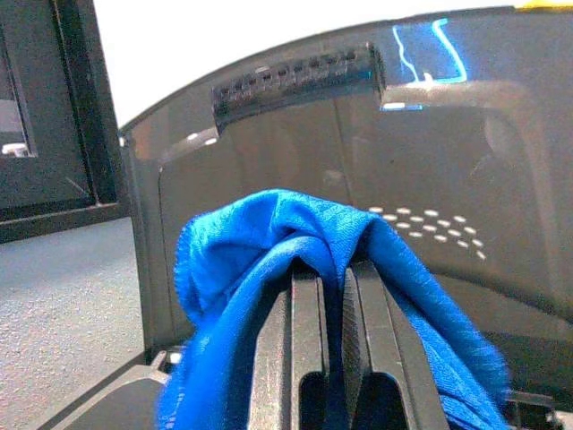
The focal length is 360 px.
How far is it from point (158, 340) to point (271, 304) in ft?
1.200

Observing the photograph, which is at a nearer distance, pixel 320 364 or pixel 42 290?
pixel 320 364

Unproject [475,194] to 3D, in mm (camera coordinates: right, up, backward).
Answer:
(130, 11, -249)

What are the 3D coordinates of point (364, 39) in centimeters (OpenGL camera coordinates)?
(5.9, 13.0, -27.5)

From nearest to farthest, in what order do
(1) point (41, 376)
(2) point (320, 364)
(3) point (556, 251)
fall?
(2) point (320, 364) < (3) point (556, 251) < (1) point (41, 376)

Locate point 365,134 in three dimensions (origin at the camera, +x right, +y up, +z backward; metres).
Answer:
(0.060, 0.058, -0.278)

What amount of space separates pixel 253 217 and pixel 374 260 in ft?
0.122

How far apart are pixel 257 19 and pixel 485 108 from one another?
206mm

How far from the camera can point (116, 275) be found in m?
0.558

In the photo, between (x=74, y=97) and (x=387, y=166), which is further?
(x=74, y=97)

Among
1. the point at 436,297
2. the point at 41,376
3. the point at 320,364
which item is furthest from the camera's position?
the point at 41,376

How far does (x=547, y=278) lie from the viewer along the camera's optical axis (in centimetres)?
23.6

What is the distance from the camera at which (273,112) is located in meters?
0.313

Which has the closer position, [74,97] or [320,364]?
[320,364]

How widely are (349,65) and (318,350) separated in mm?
254

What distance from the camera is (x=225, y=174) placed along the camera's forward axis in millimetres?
339

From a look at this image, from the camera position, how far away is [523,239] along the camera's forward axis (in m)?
0.239

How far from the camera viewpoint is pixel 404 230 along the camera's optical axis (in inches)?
10.71

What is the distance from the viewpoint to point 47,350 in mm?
464

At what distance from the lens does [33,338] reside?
1.484 ft

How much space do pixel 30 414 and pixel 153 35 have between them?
47.0cm

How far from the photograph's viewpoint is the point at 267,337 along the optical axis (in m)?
0.074

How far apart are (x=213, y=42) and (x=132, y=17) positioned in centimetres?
12.8
